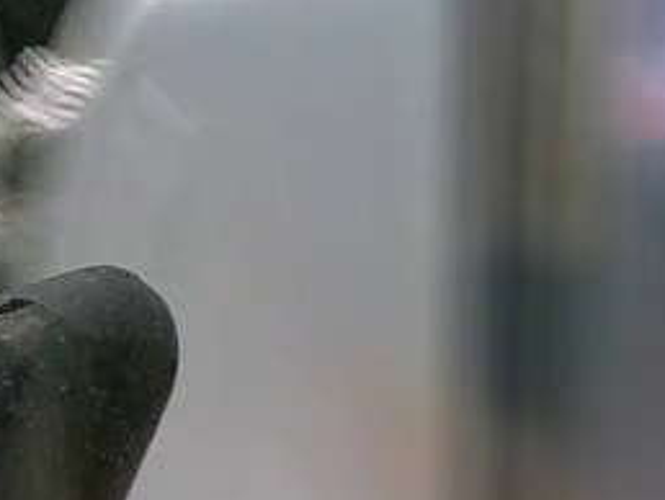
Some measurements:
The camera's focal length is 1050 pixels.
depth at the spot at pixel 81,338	84 mm
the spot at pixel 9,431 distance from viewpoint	70 mm
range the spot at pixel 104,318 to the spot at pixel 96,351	5 mm
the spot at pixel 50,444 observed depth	76 mm
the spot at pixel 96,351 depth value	86 mm
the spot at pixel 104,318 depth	90 mm
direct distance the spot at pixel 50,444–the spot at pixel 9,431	6 mm
